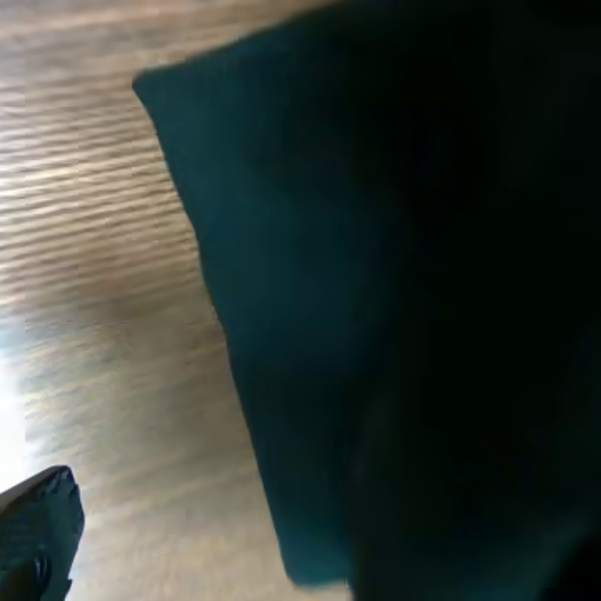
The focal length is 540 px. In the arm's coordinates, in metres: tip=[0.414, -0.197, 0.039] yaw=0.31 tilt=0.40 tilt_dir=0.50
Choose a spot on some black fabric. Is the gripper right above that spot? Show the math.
Black fabric: at (530, 199)
Spot straight below the gripper: (272, 373)
Offset right in the image ≈ 0.060 m
Offset up in the image ≈ 0.042 m
Image right, in the arm's axes = (cos(yaw), sin(yaw)) = (cos(0.31), sin(0.31)) = (0.952, 0.305)
Image up, in the arm's axes = (-sin(yaw), cos(yaw)) = (-0.305, 0.952)
Move = offset right × image right + offset up × image up = 0.060 × (0.952, 0.305) + 0.042 × (-0.305, 0.952) = (0.044, 0.058) m
New position = tip + move = (0.414, -0.197) + (0.044, 0.058) = (0.458, -0.139) m
Length of the move = √(0.044² + 0.058²) = 0.073 m
Lined up (within 0.02 m)? 0.073 ≥ 0.02, so no
